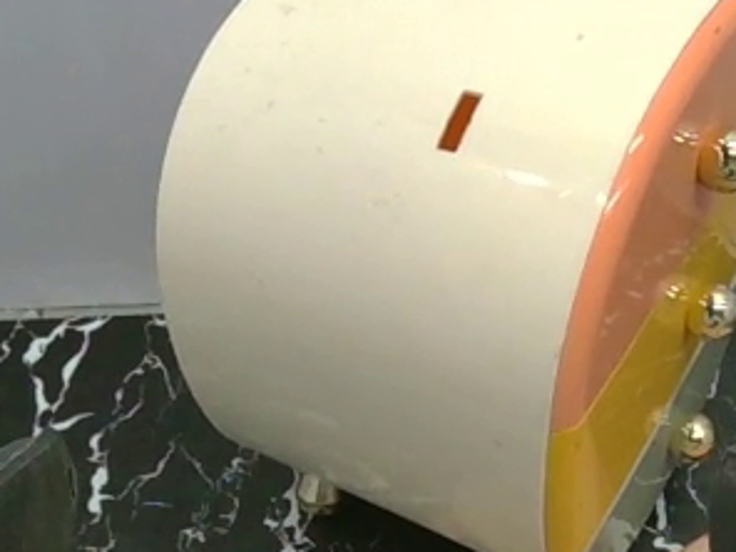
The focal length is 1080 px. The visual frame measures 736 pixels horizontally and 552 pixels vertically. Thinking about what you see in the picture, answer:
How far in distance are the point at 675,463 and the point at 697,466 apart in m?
0.040

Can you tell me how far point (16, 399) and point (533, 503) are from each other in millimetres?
356

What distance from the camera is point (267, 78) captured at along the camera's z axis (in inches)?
14.90

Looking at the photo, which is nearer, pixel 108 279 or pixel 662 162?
pixel 662 162

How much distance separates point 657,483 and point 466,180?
20.1 centimetres

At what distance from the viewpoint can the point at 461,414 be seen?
349mm

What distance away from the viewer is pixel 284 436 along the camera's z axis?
428 millimetres

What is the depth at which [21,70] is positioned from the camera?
22.58 inches

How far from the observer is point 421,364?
1.150 ft

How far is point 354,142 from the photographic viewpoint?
14.03 inches

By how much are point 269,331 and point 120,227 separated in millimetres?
277

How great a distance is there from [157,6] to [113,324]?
19.4cm

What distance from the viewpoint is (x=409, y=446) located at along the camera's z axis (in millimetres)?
378

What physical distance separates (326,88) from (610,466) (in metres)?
0.166

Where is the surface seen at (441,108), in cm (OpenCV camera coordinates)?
(2.4, -5.3, 34.8)

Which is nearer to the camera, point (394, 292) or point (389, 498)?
point (394, 292)

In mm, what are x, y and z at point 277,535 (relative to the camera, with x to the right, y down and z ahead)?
(-44, 127, 519)

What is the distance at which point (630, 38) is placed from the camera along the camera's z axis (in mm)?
346

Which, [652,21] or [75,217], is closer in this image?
[652,21]

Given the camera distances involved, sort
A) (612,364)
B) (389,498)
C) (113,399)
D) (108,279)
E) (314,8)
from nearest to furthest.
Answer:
1. (612,364)
2. (314,8)
3. (389,498)
4. (113,399)
5. (108,279)

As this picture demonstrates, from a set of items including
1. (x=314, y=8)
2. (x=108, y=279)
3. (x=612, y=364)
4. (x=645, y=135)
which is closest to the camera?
(x=645, y=135)

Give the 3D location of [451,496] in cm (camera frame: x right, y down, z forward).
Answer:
(3.0, 7.9, 38.2)

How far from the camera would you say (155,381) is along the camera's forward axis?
0.603m
